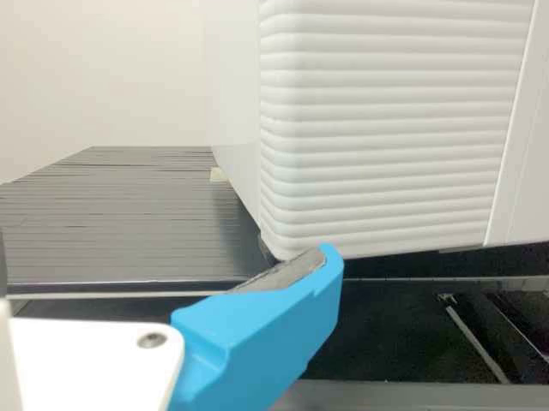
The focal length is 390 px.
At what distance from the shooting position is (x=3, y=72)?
21.30 inches

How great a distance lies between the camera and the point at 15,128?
566 mm

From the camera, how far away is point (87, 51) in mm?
537

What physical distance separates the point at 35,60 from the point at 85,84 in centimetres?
7.1

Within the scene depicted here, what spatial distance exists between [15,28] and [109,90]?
0.142 m

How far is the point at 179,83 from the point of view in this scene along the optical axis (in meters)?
0.556

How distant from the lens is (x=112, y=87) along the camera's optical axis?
55.4 cm

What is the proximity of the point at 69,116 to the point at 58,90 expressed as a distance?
0.125 ft

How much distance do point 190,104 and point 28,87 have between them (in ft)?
0.745

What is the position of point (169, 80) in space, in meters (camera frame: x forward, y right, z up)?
(0.555, -0.150, 0.178)

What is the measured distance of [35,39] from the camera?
529 millimetres

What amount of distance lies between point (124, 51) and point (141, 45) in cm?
2.4

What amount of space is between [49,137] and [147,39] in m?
0.205

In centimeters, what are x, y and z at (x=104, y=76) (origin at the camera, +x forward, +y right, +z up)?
(54.9, -24.0, 18.1)

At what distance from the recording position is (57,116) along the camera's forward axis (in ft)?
1.849

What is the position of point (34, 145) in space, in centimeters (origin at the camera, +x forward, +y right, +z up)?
(57.5, -35.4, 8.8)

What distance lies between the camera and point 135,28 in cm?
53.1

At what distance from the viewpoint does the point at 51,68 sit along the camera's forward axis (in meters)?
0.543
